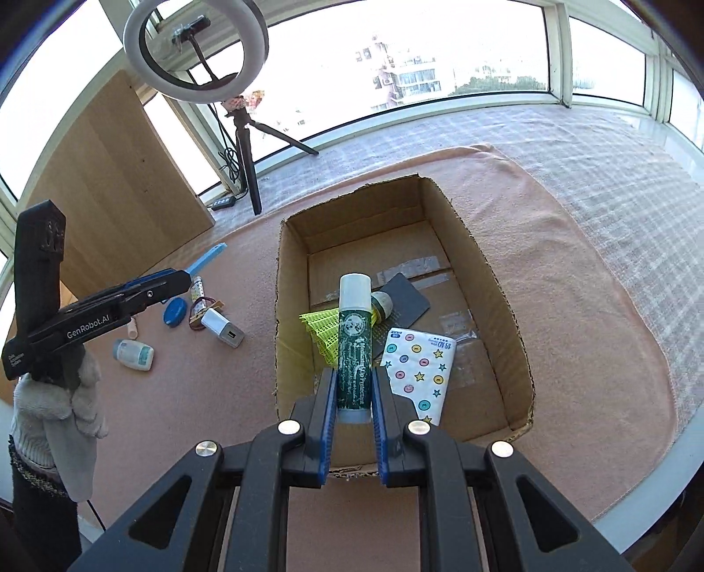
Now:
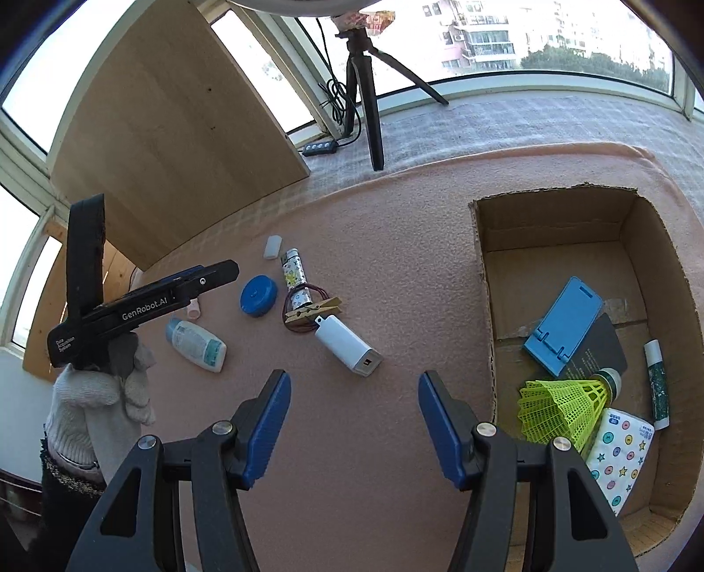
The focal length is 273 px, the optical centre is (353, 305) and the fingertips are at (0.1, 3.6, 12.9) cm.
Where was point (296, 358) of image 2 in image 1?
[196, 348]
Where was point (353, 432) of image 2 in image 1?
[228, 387]
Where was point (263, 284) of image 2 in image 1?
[178, 303]
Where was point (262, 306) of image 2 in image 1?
[177, 318]
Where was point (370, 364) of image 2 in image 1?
[235, 337]
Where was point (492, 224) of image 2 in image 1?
[306, 233]
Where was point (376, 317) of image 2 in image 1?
[243, 310]
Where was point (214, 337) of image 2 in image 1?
[146, 345]
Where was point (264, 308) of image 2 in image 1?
[178, 319]
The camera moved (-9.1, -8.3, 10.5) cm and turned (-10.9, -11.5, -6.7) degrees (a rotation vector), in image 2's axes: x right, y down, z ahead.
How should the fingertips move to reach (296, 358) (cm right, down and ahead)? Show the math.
In image 1: (196, 348)
Lens distortion: noticeable, but triangulation still works here
Without the rotation = (196, 348) rotated by (10.9, 11.5, 6.7) degrees = (262, 280)
Disparity in y = 280 - 358 = -78 px
Pixels from centre = 280 - 305 = -25 px
Depth = (focal length * move down - pixels from centre * move ahead) / disparity = (273 * (-8.3) - (-25) * 10.5) / (-78) = (-2265.9 - (-262.5)) / (-78) = -2003.4 / (-78) = 25.7 cm
Right of the camera: about -5.6 cm
Down from the camera: about 5.2 cm
Offset = (right, down, depth) - fingertips = (-5.6, 5.2, 25.7) - (0.1, 3.6, 12.9) = (-5.7, 1.6, 12.8) cm
Would the fingertips close on that exact spot? no
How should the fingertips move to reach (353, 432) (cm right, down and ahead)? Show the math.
In image 1: (228, 387)
Lens distortion: noticeable, but triangulation still works here
Without the rotation = (228, 387) rotated by (10.9, 11.5, 6.7) degrees = (287, 319)
Disparity in y = 319 - 432 = -113 px
Pixels from centre = 319 - 305 = 14 px
Depth = (focal length * move down - pixels from centre * move ahead) / disparity = (273 * (-8.3) - 14 * 10.5) / (-113) = (-2265.9 - 147) / (-113) = -2412.9 / (-113) = 21.4 cm
Right of the camera: about 0.0 cm
Down from the camera: about 10.9 cm
Offset = (right, down, depth) - fingertips = (0.0, 10.9, 21.4) - (0.1, 3.6, 12.9) = (-0.1, 7.3, 8.5) cm
Would the fingertips close on that exact spot? no
